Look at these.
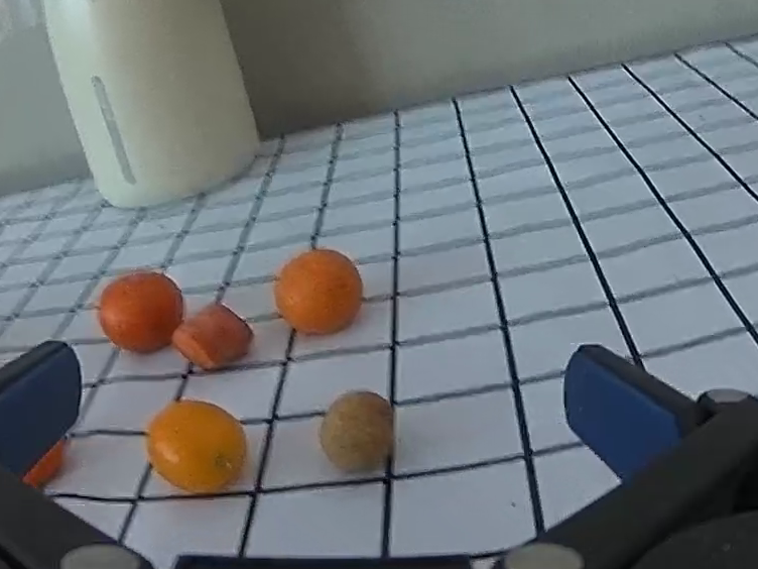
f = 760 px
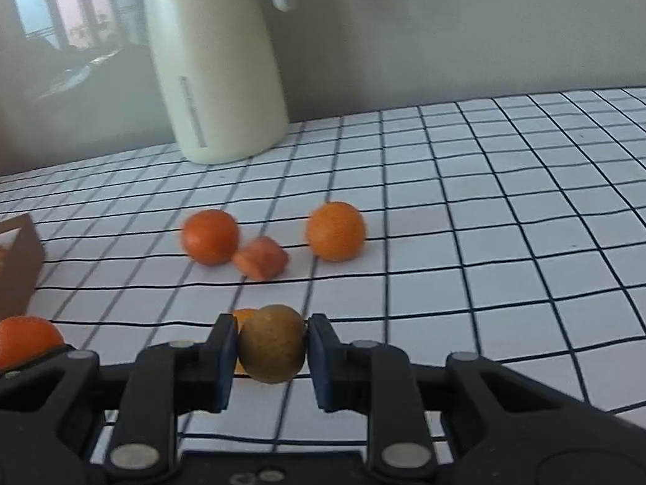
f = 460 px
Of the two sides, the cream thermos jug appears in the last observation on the left.
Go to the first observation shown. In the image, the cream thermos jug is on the left.
